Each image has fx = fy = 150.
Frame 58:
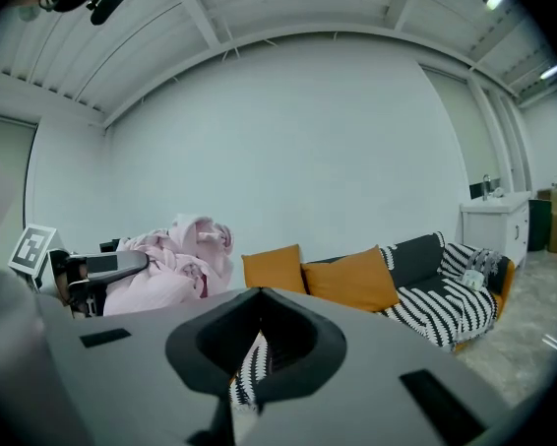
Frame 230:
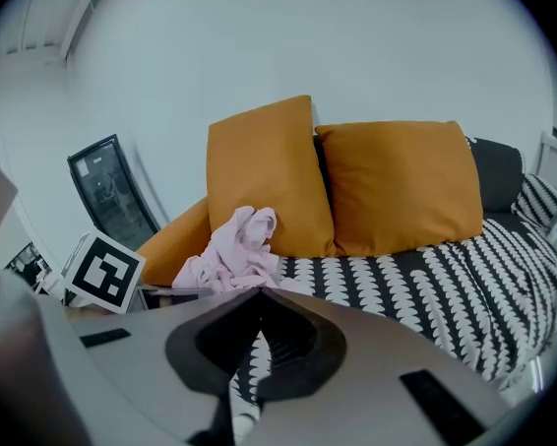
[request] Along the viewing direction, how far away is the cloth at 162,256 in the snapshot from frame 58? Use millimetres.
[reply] Approx. 170 millimeters.
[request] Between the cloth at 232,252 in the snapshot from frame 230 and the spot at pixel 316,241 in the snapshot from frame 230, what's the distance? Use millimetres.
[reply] Approx. 196 millimeters.
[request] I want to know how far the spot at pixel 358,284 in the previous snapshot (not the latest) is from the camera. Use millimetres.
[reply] Approx. 753 millimeters.
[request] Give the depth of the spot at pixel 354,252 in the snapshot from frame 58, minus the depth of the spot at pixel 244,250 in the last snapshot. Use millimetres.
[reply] 702 millimeters.
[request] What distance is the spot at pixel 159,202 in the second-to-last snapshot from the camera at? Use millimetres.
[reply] Approx. 1117 millimeters.
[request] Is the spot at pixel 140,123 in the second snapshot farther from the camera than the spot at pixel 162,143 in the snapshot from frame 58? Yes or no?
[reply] No.
